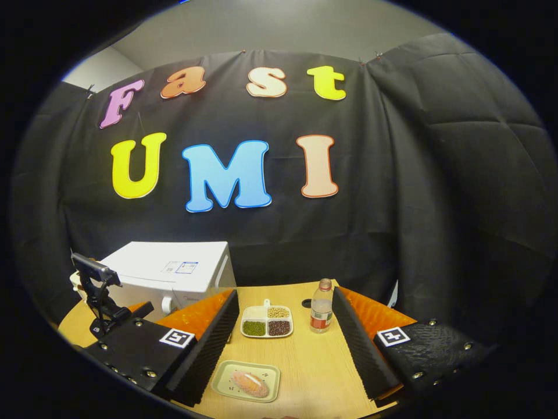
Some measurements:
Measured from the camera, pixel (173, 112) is 63.0 centimeters away.
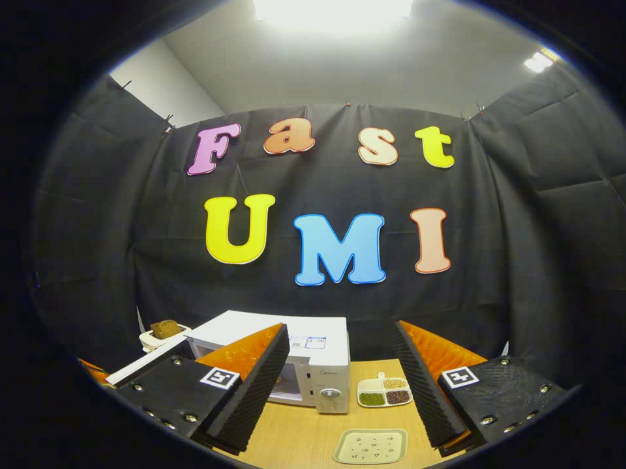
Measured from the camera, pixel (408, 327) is 12.3 centimeters away.
